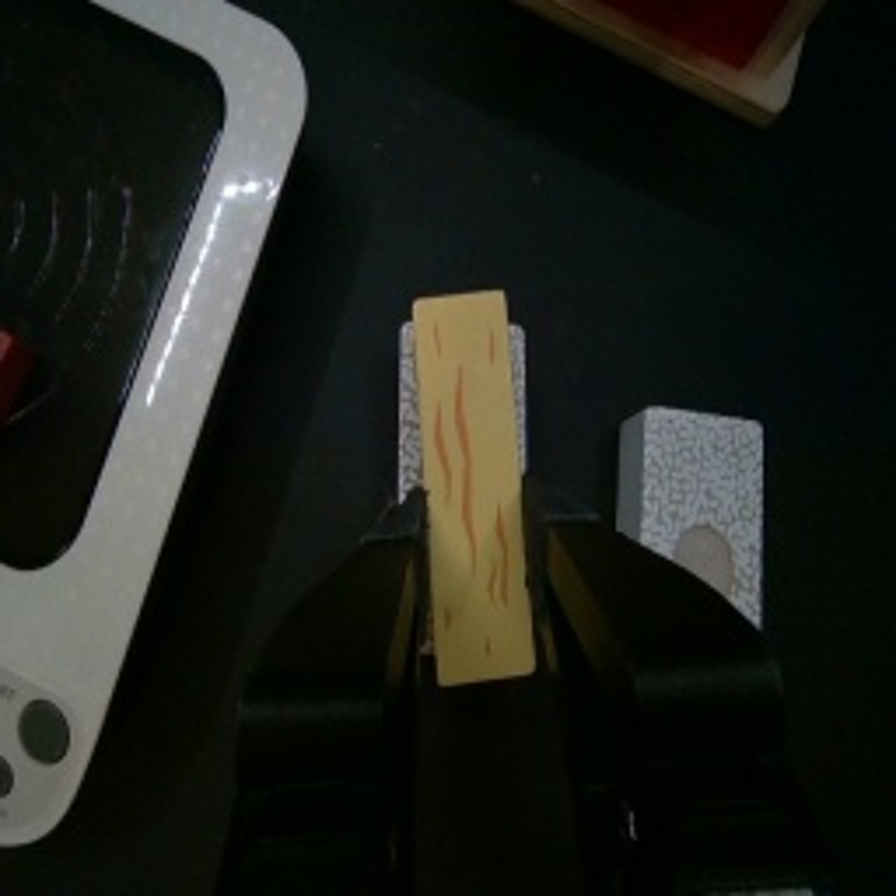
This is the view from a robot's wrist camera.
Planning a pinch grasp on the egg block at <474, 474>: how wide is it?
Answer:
0.023 m
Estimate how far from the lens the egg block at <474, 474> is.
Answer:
0.135 m
